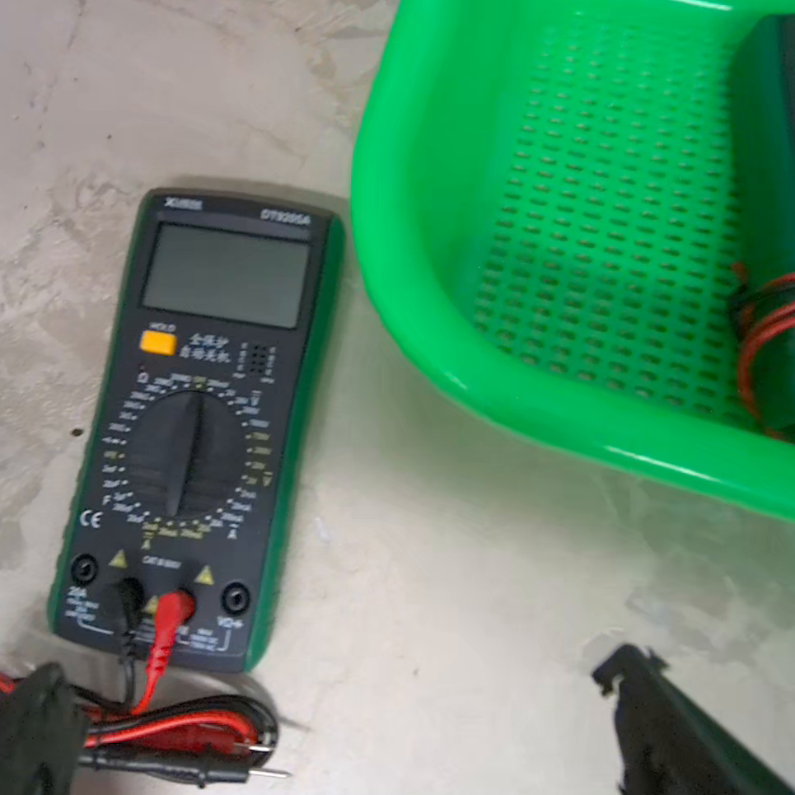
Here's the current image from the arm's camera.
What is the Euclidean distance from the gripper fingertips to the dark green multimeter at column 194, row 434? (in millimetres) ~131 millimeters
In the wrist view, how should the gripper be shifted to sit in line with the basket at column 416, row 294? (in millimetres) 18 millimeters to the right, then 43 millimeters up
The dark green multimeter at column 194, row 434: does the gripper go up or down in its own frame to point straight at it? down
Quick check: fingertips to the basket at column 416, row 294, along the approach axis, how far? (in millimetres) ~75 millimeters
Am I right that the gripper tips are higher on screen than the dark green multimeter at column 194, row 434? no
